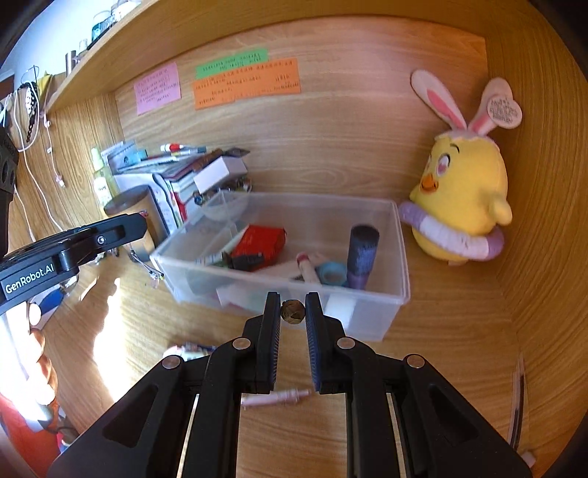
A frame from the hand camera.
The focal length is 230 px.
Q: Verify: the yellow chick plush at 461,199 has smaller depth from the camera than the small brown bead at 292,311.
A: No
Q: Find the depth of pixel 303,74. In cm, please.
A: Around 28.6 cm
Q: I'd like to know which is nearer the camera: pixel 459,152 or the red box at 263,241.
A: Pixel 459,152
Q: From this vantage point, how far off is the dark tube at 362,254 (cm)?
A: Around 19.1 cm
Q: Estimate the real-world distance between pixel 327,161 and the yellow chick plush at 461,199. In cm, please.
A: Around 23.3 cm
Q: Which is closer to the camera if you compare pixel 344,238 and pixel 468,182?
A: Pixel 468,182
